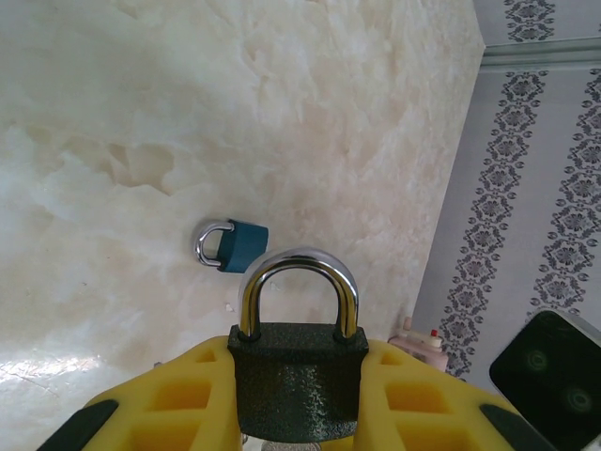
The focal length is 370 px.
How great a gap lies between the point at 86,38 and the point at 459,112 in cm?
63.1

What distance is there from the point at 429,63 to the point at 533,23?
0.29 metres

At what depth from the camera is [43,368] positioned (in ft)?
0.61

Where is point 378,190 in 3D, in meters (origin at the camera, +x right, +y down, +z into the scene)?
(0.104, -0.047, 0.454)

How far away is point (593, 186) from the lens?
0.62m

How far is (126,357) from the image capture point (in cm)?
22.2

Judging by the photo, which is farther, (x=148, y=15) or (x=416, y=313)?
(x=416, y=313)

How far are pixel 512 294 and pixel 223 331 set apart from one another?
0.58 metres

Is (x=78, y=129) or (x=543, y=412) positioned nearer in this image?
(x=543, y=412)

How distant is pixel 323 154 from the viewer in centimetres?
34.4

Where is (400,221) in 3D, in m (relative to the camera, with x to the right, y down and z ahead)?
(0.152, -0.010, 0.531)

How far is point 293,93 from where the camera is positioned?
11.53 inches

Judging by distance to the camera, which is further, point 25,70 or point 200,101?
point 200,101

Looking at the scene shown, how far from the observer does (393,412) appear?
0.06 metres

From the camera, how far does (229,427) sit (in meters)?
0.06

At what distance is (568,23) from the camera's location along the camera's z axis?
61.2 cm

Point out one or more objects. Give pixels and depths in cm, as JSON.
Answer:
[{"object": "padlock", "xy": [299, 371], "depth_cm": 7.8}]

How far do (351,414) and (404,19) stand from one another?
44.7 centimetres
